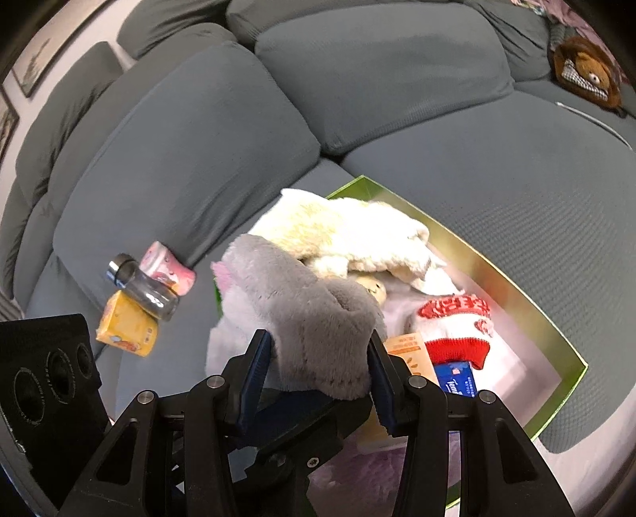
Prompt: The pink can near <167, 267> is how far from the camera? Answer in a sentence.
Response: The pink can near <167, 267> has a depth from the camera of 0.382 m.

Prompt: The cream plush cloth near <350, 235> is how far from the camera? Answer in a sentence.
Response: From the lens, the cream plush cloth near <350, 235> is about 0.145 m away.

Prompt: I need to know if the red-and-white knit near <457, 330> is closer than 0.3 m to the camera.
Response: yes

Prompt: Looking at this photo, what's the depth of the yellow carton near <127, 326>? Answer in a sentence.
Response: The camera is separated from the yellow carton near <127, 326> by 0.345 m.

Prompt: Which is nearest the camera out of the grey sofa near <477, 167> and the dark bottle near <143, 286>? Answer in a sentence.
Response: Of the grey sofa near <477, 167> and the dark bottle near <143, 286>, the camera is closer to the grey sofa.

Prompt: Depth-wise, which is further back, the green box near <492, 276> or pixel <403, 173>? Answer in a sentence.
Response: Of the green box near <492, 276> and pixel <403, 173>, the one farther from the camera is pixel <403, 173>.

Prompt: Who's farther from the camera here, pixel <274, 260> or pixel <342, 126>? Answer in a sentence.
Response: Of the pair pixel <274, 260> and pixel <342, 126>, the one farther out is pixel <342, 126>.

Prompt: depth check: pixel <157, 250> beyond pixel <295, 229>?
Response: yes

